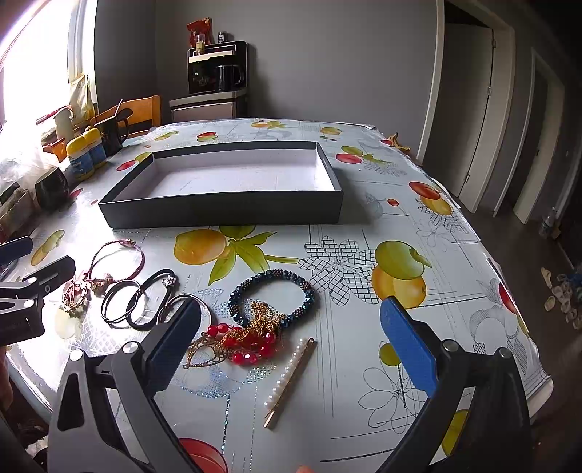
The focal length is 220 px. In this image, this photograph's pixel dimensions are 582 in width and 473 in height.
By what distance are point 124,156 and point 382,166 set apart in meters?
0.621

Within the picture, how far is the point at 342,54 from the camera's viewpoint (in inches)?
40.66

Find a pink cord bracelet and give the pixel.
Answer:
(116, 260)

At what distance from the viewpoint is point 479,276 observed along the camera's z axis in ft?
0.599

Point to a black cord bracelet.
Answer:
(155, 304)

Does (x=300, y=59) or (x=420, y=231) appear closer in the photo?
(x=420, y=231)

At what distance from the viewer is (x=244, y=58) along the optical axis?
41.35 inches

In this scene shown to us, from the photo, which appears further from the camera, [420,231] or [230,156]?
[230,156]

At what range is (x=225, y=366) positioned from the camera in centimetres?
12.6

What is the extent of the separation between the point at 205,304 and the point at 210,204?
0.104 m

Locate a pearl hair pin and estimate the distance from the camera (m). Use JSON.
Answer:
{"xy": [289, 377], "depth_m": 0.122}

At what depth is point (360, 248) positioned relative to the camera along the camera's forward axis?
21.5 centimetres

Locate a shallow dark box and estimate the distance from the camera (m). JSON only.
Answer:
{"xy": [226, 211], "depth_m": 0.223}

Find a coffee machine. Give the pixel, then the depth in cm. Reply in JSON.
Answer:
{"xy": [215, 71], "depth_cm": 103.6}

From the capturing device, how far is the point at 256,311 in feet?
0.528

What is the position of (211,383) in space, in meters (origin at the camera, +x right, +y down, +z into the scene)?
(-0.049, 0.093, 0.116)

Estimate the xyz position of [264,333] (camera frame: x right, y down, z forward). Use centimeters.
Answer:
(-1.5, 6.2, 13.7)

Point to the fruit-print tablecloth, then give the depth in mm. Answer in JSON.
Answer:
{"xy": [400, 204], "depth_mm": 281}

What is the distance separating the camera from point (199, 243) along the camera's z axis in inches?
8.50

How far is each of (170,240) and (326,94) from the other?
143.5 cm

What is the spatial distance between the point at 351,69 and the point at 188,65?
3.503 feet

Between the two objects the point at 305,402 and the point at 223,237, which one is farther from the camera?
the point at 223,237

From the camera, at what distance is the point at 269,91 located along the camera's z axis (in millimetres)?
1237
